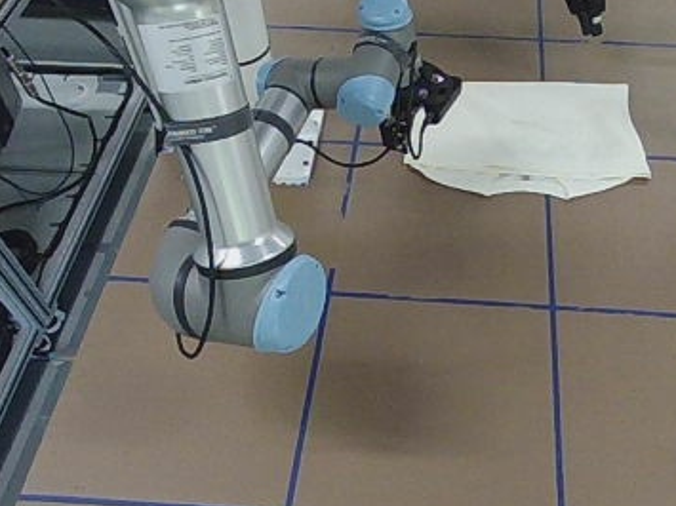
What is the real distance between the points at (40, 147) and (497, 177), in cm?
190.9
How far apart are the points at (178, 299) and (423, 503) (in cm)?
46.2
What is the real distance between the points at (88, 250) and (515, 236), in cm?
168.9
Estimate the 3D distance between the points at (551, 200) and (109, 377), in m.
0.87
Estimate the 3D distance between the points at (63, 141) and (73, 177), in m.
0.22
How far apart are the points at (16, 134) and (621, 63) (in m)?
2.15
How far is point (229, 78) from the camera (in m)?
0.69
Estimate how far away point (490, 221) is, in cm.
135.6
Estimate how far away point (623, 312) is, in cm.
123.0
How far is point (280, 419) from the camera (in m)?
1.11
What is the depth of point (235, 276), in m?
0.76
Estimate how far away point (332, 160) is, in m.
1.44
